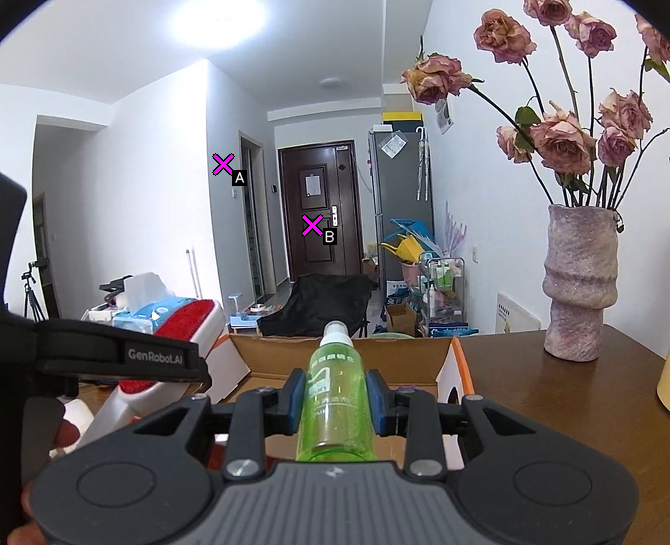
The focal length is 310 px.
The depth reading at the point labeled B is 4.7 m.
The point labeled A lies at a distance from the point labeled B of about 2.1 m.
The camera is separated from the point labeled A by 2.8 m.
